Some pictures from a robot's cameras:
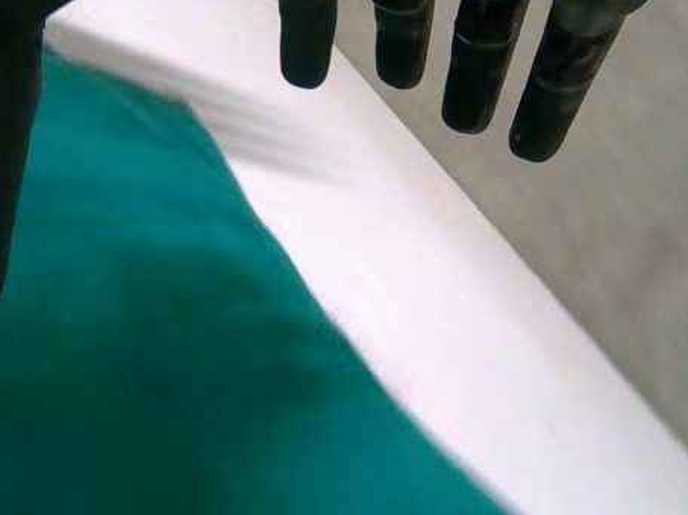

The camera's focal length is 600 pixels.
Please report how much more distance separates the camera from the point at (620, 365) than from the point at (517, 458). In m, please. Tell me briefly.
Close to 0.241 m.
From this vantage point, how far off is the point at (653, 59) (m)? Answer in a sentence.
I'd estimate 0.630 m.
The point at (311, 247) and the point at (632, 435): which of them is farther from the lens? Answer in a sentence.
The more distant is the point at (632, 435).
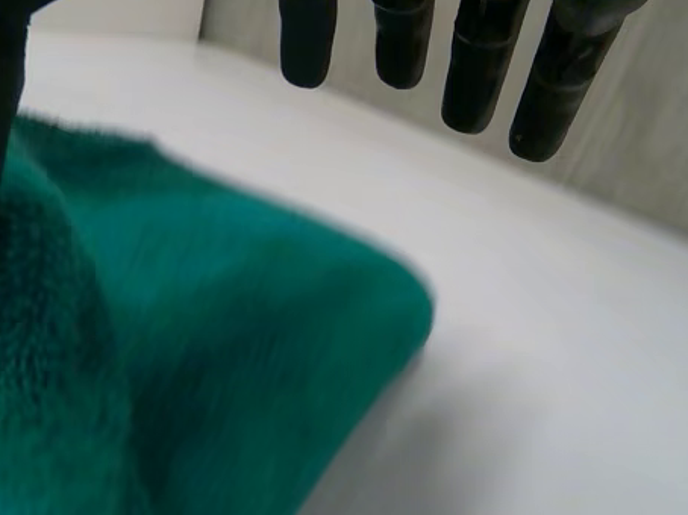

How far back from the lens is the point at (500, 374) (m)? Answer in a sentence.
Its depth is about 0.289 m.
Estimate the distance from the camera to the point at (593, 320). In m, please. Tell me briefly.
Approximately 0.383 m.
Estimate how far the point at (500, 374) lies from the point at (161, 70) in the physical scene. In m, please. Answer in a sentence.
My estimate is 0.571 m.
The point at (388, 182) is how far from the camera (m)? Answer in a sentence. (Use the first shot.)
It's about 0.602 m away.
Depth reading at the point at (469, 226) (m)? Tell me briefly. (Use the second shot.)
Around 0.486 m.
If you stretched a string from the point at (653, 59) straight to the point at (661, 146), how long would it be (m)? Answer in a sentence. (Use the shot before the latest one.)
I get 0.087 m.
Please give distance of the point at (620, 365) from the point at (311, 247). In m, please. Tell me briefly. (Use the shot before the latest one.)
0.378 m or so.
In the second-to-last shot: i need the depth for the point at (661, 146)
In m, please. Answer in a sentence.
That's 0.619 m.
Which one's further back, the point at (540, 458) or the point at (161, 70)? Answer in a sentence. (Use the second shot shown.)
That's the point at (161, 70).
